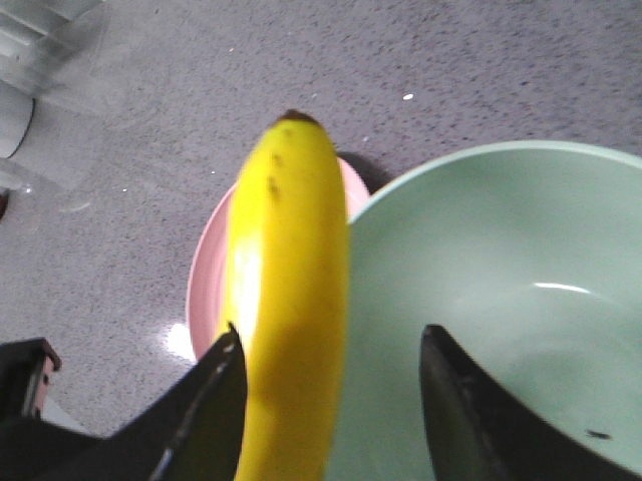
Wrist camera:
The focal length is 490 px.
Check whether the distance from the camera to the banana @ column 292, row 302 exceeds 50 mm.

Yes

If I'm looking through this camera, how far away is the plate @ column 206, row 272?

431 mm

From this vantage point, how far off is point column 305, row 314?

115 mm

